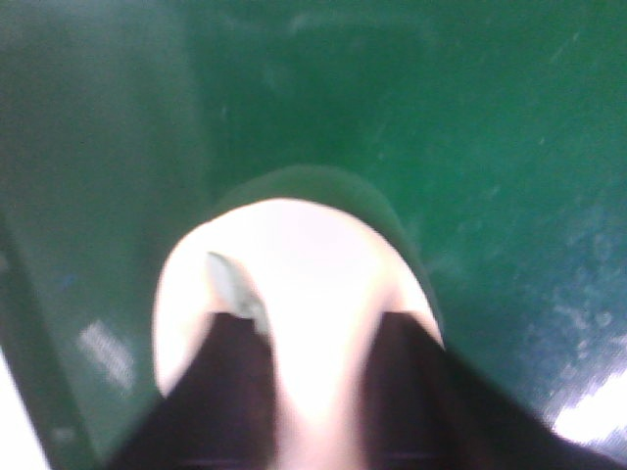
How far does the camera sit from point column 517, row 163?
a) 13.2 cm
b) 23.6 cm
a
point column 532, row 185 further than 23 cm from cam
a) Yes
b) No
b
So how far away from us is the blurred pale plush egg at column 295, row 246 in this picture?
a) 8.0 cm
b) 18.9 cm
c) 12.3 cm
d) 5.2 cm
c
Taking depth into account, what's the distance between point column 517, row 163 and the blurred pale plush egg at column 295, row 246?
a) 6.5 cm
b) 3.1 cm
a
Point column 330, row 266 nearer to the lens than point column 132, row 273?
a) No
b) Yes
b
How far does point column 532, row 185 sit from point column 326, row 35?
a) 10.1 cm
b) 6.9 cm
b
